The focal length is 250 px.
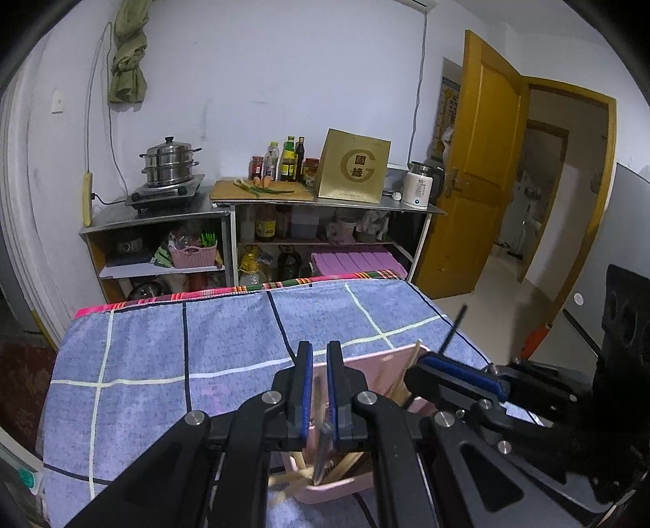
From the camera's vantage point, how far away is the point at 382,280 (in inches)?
22.33

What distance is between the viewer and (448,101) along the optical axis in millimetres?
1246

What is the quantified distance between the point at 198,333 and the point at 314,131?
1311mm

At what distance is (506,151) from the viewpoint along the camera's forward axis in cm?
121.2

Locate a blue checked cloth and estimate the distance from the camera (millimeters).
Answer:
(163, 358), 315 millimeters

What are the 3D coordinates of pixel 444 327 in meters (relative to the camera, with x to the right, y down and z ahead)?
(0.251, 0.088, 0.464)

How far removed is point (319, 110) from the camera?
118.2cm

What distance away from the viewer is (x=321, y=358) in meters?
0.36

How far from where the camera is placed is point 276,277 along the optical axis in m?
1.58

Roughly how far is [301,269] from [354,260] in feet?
1.13

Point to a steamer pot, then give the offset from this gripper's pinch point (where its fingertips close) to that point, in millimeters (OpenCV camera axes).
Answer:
[171, 163], offset (-663, -567, 724)

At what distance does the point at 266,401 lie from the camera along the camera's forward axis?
3.05 inches

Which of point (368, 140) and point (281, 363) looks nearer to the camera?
point (281, 363)

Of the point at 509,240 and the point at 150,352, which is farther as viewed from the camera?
the point at 509,240

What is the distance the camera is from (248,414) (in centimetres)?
7.0

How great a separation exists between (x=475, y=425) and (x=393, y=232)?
1.65 meters

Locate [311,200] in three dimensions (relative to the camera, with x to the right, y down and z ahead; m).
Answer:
(-0.044, -0.355, 1.019)

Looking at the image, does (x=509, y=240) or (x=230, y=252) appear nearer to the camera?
(x=230, y=252)

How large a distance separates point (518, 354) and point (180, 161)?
237.7 centimetres
